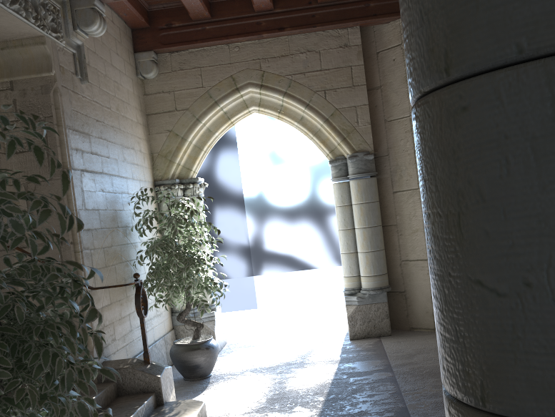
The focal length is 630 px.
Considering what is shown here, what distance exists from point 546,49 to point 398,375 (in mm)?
4360

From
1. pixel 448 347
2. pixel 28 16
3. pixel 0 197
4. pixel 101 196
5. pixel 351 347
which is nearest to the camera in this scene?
pixel 448 347

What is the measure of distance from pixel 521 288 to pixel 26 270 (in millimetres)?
1809

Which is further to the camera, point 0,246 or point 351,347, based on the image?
point 351,347

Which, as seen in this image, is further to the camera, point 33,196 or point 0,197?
point 33,196

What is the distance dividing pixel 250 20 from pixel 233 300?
7.22 metres

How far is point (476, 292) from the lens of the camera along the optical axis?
0.43 metres

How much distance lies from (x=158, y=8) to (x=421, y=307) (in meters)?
3.73

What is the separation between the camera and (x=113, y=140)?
202 inches

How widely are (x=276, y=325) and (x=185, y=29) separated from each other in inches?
135

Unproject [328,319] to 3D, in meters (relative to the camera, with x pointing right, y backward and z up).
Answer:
(0.60, -7.37, -1.30)

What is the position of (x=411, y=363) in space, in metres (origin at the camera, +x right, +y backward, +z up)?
(1.03, -4.79, -1.19)

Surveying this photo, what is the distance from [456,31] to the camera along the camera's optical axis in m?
0.43

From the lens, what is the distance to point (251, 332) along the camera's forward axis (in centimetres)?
709

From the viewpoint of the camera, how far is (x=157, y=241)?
5298 mm

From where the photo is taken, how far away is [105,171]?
4822mm

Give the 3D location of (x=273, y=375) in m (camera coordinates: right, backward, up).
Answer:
(-0.03, -4.96, -1.33)

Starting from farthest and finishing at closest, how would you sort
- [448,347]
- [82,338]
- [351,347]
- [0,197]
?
[351,347]
[82,338]
[0,197]
[448,347]

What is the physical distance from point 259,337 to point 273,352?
36.6 inches

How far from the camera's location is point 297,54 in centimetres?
608

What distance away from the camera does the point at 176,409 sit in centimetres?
393

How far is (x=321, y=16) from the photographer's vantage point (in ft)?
19.5

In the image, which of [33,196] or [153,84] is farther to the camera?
[153,84]
